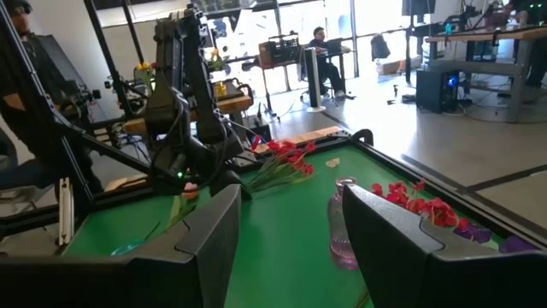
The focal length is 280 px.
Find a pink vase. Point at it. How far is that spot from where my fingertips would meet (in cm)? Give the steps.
Where the fingertips would meet: at (299, 198), depth ≈ 10.9 cm
Pink vase: at (343, 255), depth ≈ 37.9 cm
Forward = object depth − fingertip depth = 37.9 − 10.9 = 27.0 cm
Right of the fingertips ≈ 8.6 cm
Down from the fingertips ≈ 12.4 cm
Distance = √(forward² + right² + down²) = √(27.0² + 8.6² + 12.4²) = 30.9 cm
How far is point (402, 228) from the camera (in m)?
0.069
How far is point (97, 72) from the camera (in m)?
2.634
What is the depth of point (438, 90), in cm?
301.0
